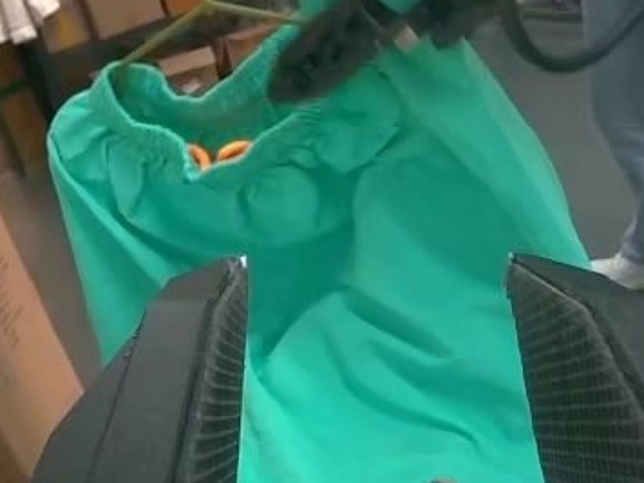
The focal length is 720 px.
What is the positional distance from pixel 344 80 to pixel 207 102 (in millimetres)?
91

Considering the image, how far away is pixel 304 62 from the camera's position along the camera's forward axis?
303 millimetres

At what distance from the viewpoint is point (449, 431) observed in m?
0.366

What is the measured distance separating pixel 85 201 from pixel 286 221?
103 mm

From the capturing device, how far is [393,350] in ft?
1.207

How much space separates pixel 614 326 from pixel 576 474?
1.9 cm

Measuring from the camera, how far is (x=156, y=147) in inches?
13.98

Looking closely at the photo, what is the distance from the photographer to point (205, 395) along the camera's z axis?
7.2 cm

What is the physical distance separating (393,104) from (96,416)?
0.276 metres

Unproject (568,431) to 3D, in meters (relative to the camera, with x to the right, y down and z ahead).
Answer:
(0.029, 0.022, 0.085)

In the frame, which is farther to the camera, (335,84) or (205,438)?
(335,84)

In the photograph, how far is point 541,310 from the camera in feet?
0.306

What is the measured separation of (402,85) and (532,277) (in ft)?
0.758

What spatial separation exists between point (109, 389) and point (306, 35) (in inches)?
9.87

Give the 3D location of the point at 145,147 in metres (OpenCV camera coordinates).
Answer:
(-0.089, -0.048, 0.358)

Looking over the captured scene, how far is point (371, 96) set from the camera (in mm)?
328

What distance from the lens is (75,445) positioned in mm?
66

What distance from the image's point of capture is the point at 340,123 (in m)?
0.335

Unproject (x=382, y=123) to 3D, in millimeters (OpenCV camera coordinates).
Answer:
(28, -55, 331)
